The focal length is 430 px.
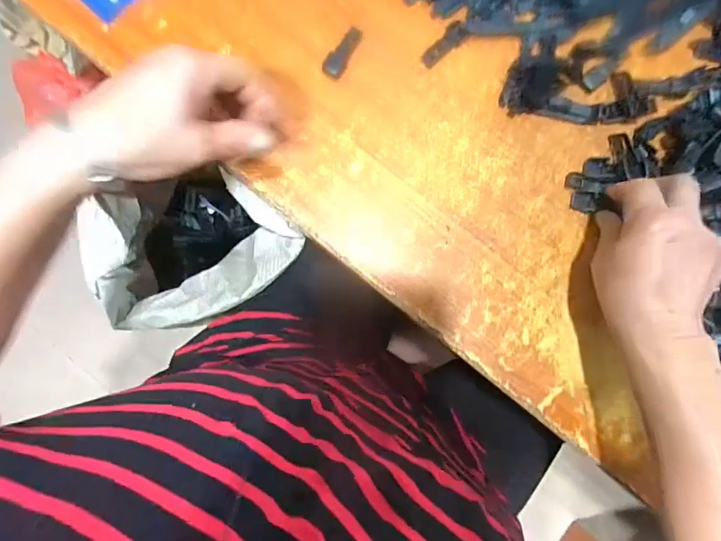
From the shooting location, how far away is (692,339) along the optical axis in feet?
0.93

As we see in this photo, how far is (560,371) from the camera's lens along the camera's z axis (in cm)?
37.1

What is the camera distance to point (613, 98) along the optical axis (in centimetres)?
39.5

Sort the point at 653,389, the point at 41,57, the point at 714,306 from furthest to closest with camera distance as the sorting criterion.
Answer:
the point at 41,57 > the point at 714,306 > the point at 653,389

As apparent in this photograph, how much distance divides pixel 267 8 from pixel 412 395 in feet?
1.46

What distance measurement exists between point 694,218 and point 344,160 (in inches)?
10.41

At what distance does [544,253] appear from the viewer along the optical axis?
38.0 cm

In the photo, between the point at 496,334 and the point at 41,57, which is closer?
the point at 496,334

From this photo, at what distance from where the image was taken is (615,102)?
387 millimetres

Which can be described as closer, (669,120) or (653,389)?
(653,389)

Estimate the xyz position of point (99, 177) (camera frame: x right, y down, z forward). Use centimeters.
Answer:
(-14.7, -5.2, 24.2)

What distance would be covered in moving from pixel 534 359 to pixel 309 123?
0.933 ft

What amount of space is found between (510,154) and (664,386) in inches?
8.60

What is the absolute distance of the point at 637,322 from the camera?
29.5 centimetres

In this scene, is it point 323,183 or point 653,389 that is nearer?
point 653,389

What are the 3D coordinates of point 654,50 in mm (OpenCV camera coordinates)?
(270, -202, 397)

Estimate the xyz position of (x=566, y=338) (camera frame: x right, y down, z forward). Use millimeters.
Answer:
(178, 59, 374)

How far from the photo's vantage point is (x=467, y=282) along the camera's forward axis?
0.38 meters

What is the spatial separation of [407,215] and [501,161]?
0.10 meters

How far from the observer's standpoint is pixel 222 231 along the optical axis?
85.4cm

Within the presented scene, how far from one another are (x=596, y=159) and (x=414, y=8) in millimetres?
214

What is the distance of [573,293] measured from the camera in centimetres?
38.3

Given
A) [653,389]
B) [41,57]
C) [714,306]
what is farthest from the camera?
[41,57]
